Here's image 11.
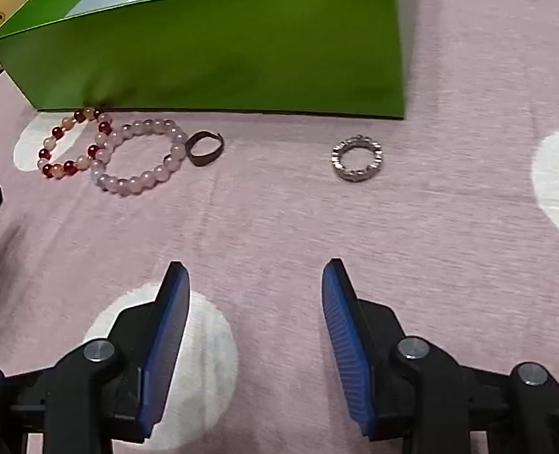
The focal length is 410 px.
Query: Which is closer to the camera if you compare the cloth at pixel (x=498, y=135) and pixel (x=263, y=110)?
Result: cloth at pixel (x=498, y=135)
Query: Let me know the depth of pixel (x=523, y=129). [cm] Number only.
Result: 16.3
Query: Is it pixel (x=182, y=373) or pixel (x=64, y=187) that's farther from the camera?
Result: pixel (x=64, y=187)
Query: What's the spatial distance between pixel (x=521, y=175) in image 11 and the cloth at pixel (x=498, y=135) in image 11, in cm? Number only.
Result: 2.4
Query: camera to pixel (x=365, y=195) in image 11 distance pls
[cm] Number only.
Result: 16.9
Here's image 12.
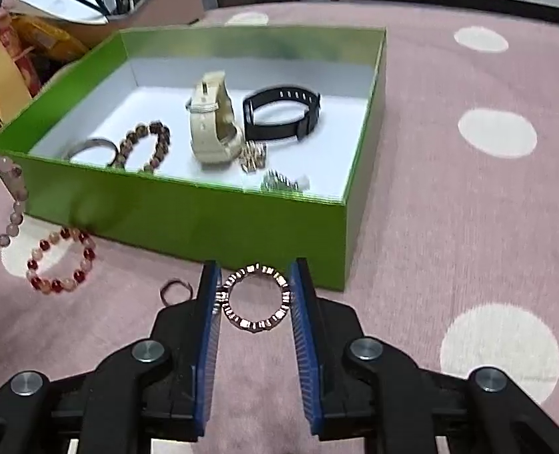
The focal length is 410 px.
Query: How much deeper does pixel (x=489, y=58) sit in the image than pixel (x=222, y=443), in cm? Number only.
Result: 21.4
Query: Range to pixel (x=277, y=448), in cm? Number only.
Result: 18.1
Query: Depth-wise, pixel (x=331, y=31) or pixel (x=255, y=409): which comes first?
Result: pixel (x=255, y=409)
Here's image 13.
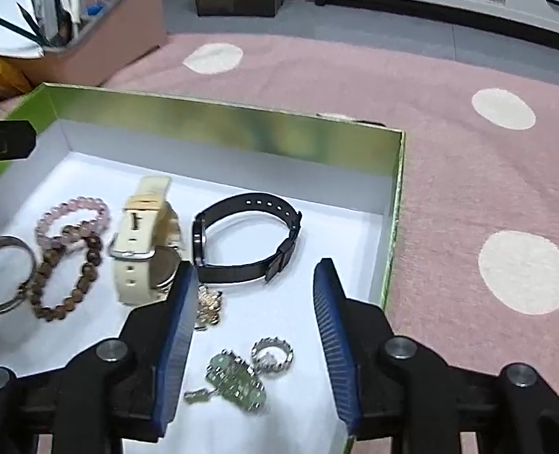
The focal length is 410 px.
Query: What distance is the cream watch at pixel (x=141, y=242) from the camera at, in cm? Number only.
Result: 19.9
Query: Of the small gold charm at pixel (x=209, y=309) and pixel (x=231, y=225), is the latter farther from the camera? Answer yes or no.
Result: yes
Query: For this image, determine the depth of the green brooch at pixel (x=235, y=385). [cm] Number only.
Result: 19.7
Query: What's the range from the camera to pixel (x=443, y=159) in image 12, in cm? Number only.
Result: 30.1
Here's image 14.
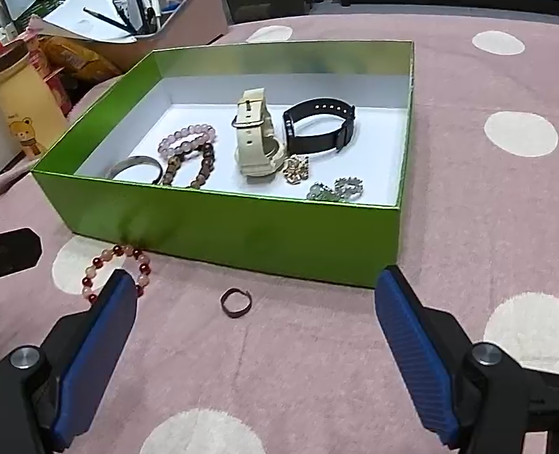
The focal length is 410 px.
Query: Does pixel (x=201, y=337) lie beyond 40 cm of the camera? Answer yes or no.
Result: no
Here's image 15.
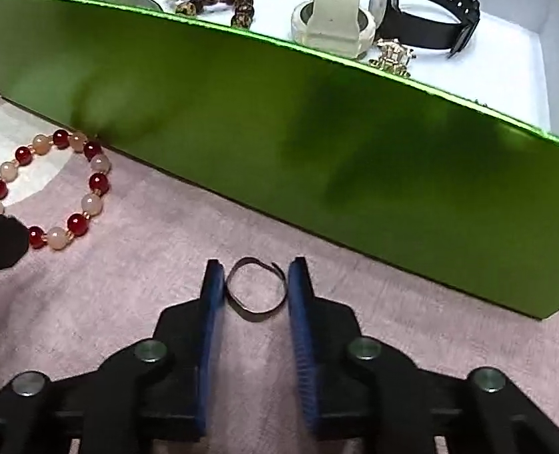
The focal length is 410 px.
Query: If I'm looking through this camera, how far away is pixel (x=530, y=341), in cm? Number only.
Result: 12.3
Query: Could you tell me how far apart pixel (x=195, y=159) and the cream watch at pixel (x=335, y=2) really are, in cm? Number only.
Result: 8.8
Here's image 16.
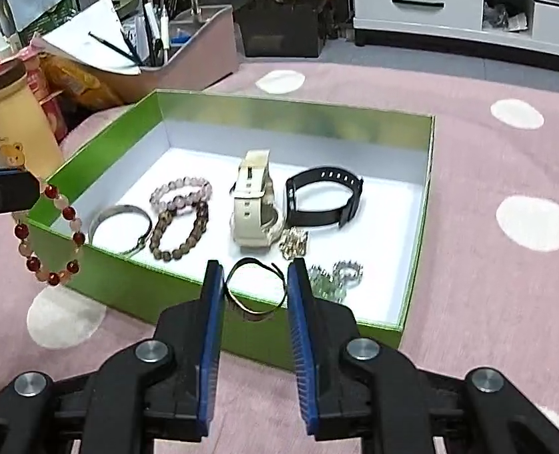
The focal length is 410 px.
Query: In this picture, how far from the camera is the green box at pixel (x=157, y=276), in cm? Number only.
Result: 22.0
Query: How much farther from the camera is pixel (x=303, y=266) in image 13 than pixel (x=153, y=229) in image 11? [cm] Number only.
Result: 7.0
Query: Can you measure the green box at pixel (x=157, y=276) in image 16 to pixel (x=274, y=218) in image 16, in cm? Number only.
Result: 13.0
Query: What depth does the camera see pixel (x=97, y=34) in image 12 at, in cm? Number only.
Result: 47.0
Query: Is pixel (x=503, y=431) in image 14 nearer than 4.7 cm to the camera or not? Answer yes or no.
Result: no
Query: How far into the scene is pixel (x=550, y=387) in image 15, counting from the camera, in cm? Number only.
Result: 11.4
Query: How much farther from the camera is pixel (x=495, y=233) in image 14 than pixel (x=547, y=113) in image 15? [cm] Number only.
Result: 8.5
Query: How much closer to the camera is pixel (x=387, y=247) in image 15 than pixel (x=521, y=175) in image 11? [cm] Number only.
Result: 2.3
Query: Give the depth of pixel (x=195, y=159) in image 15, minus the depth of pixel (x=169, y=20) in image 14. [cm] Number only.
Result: -35.4
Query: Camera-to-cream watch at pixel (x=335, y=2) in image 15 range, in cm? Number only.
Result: 15.0
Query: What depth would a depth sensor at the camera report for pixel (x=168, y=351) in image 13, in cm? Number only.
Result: 8.5
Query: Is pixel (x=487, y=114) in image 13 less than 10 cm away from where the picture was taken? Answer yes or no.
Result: no
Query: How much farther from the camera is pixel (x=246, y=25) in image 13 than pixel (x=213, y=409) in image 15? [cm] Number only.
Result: 144.8
